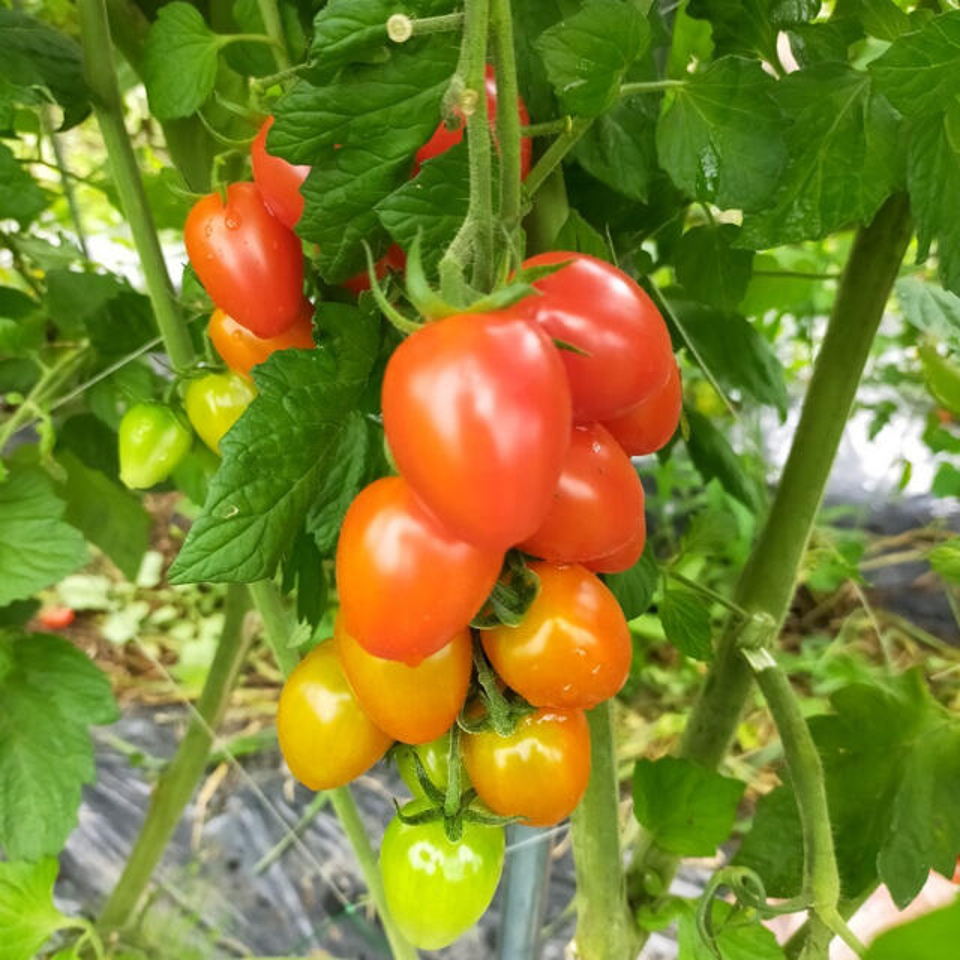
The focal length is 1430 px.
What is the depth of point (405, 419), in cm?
22.3
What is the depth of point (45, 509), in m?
0.395
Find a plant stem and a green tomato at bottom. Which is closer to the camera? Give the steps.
Plant stem: pixel (794, 503), depth: about 38.4 cm
Green tomato at bottom: pixel (438, 876), depth: about 30.1 cm
Depths: 30.1 < 38.4
Closer: green tomato at bottom
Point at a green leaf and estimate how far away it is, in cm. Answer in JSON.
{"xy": [293, 456], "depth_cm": 26.9}
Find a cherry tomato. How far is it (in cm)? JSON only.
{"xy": [479, 422], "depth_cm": 21.9}
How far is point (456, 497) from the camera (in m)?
0.223
